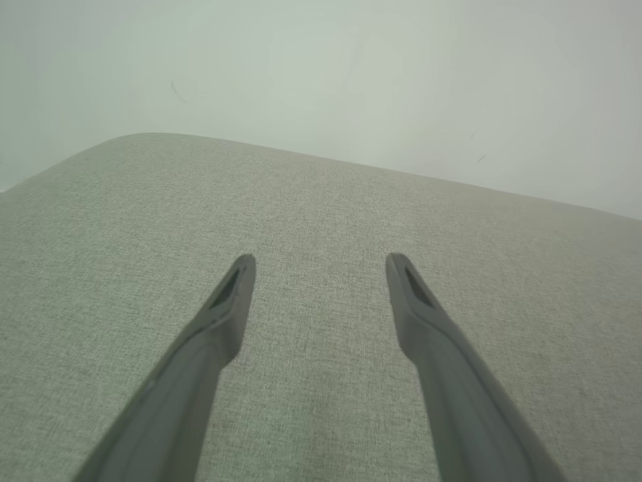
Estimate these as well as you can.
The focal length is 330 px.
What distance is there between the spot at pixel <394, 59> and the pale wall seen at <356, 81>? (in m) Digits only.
0.071
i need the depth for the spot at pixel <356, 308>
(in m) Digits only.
0.219
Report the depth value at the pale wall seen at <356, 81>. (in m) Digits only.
0.565
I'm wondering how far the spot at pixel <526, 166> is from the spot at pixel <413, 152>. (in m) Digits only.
0.220
